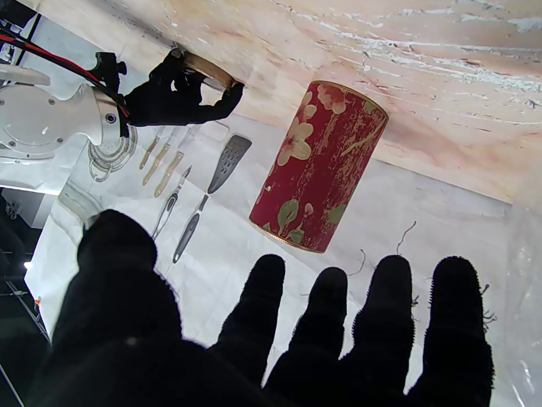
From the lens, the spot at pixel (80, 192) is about 117.3 cm away.
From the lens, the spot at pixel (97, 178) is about 114.4 cm away.
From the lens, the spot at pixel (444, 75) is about 20.8 cm away.
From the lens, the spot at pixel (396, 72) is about 23.5 cm away.
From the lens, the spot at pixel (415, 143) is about 38.1 cm away.
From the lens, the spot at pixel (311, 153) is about 31.8 cm away.
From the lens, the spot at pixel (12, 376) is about 261.9 cm away.
